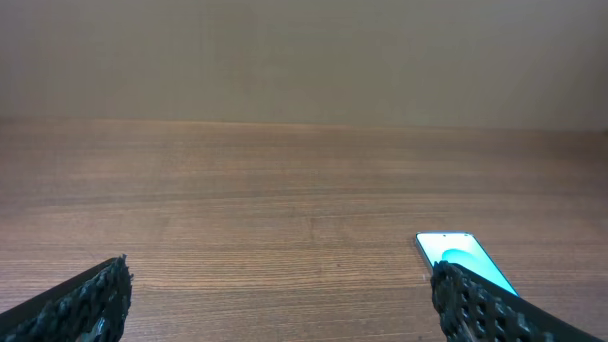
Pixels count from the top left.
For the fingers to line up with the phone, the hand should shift 0.18 m right.
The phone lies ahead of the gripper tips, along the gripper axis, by 0.21 m.
